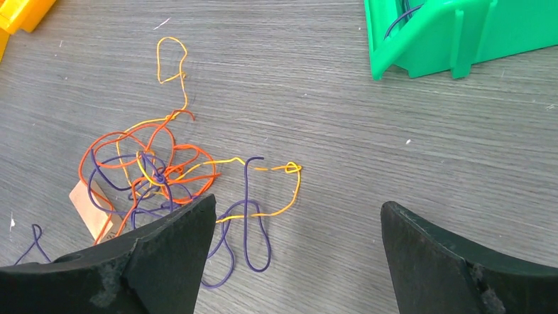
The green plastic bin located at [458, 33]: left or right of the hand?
right
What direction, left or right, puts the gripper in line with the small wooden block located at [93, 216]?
left
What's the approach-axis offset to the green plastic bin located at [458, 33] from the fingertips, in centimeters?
7.9
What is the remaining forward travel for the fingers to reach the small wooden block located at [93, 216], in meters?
0.069
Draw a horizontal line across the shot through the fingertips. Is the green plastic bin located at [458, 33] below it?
no
